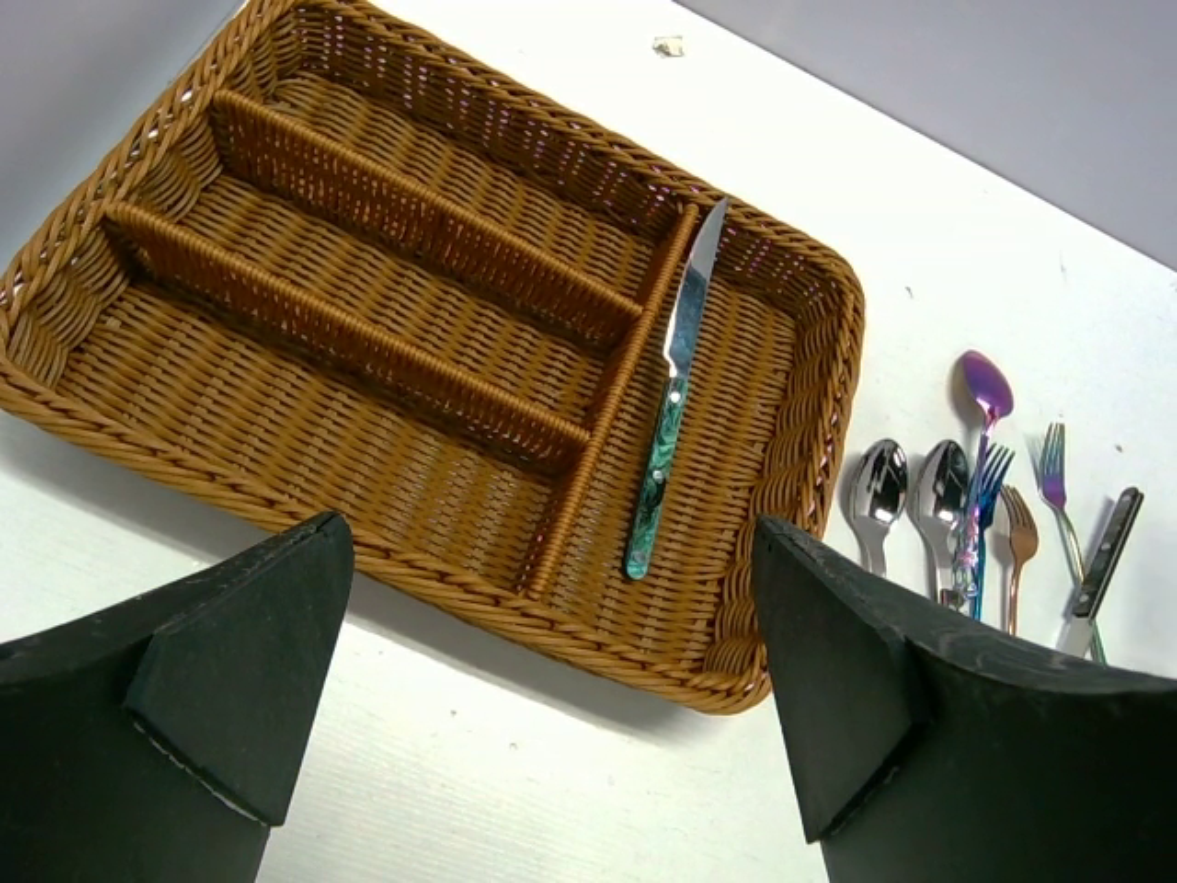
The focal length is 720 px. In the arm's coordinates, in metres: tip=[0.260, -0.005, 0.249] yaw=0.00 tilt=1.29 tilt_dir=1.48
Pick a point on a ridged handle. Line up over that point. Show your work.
Ridged handle: at (644, 534)
Spot straight below the gripper: (418, 654)
Gap right in the image ≈ 0.114 m
Gap up in the image ≈ 0.066 m
Image right, in the arm's axes = (cos(yaw), sin(yaw)) = (cos(0.00), sin(0.00)) = (1.000, 0.000)
Image up, in the arm's axes = (-sin(yaw), cos(yaw)) = (0.000, 1.000)
Move = gap right × image right + gap up × image up = 0.114 × (1.000, 0.000) + 0.066 × (0.000, 1.000) = (0.114, 0.066) m
Target = tip + move = (0.260, -0.005) + (0.114, 0.066) = (0.374, 0.061) m
Distance to move = √(0.114² + 0.066²) = 0.132 m
Lined up before the move (within 0.02 m)? 0.132 ≥ 0.02, so no
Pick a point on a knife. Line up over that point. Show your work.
Knife: at (696, 276)
Spot straight below the gripper: (418, 654)
Gap right in the image ≈ 0.135 m
Gap up in the image ≈ 0.214 m
Image right, in the arm's axes = (cos(yaw), sin(yaw)) = (cos(0.00), sin(0.00)) = (1.000, 0.000)
Image up, in the arm's axes = (-sin(yaw), cos(yaw)) = (0.000, 1.000)
Move = gap right × image right + gap up × image up = 0.135 × (1.000, 0.000) + 0.214 × (0.000, 1.000) = (0.135, 0.214) m
Target = tip + move = (0.260, -0.005) + (0.135, 0.214) = (0.395, 0.209) m
Distance to move = √(0.135² + 0.214²) = 0.253 m
Lined up before the move (within 0.02 m)? 0.253 ≥ 0.02, so no
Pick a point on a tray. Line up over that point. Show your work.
Tray: at (361, 284)
Spot straight below the gripper: (418, 654)
Gap right in the image ≈ -0.052 m
Gap up in the image ≈ 0.201 m
Image right, in the arm's axes = (cos(yaw), sin(yaw)) = (cos(0.00), sin(0.00)) = (1.000, 0.000)
Image up, in the arm's axes = (-sin(yaw), cos(yaw)) = (0.000, 1.000)
Move = gap right × image right + gap up × image up = -0.052 × (1.000, 0.000) + 0.201 × (0.000, 1.000) = (-0.052, 0.201) m
Target = tip + move = (0.260, -0.005) + (-0.052, 0.201) = (0.208, 0.196) m
Distance to move = √((-0.052)² + 0.201²) = 0.208 m
Lined up before the move (within 0.02 m)? 0.208 ≥ 0.02, so no
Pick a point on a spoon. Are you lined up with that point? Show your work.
Spoon: at (879, 479)
Spot straight below the gripper: (418, 654)
Gap right in the image ≈ 0.272 m
Gap up in the image ≈ 0.114 m
Image right, in the arm's axes = (cos(yaw), sin(yaw)) = (cos(0.00), sin(0.00)) = (1.000, 0.000)
Image up, in the arm's axes = (-sin(yaw), cos(yaw)) = (0.000, 1.000)
Move = gap right × image right + gap up × image up = 0.272 × (1.000, 0.000) + 0.114 × (0.000, 1.000) = (0.272, 0.114) m
Target = tip + move = (0.260, -0.005) + (0.272, 0.114) = (0.532, 0.109) m
Distance to move = √(0.272² + 0.114²) = 0.295 m
Lined up (within 0.02 m)? 0.295 ≥ 0.02, so no
